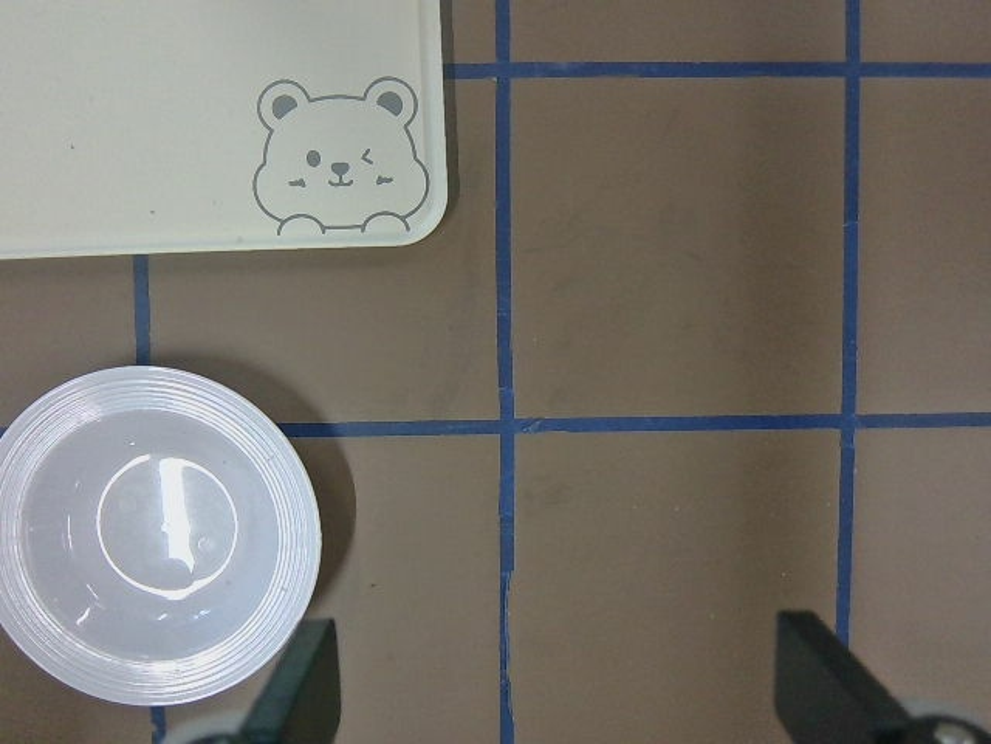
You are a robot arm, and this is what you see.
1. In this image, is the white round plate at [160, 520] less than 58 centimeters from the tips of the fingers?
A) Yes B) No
A
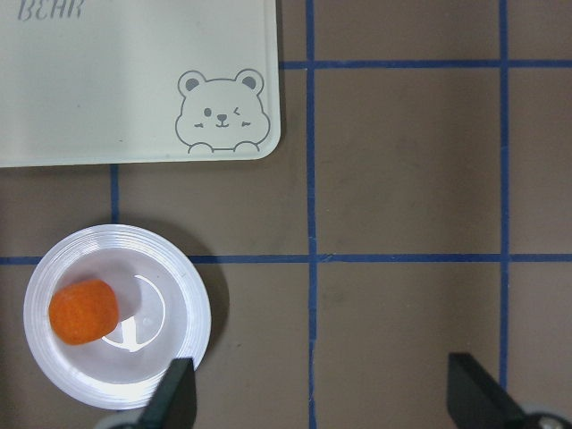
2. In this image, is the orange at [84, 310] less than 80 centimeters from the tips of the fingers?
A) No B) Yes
B
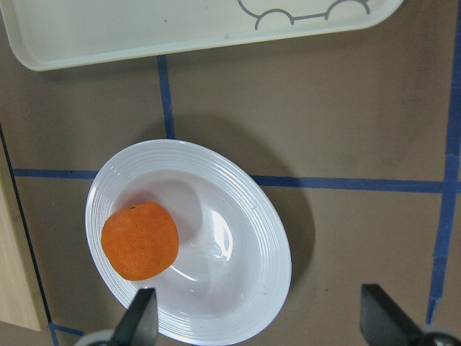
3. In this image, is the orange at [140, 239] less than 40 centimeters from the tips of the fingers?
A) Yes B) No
A
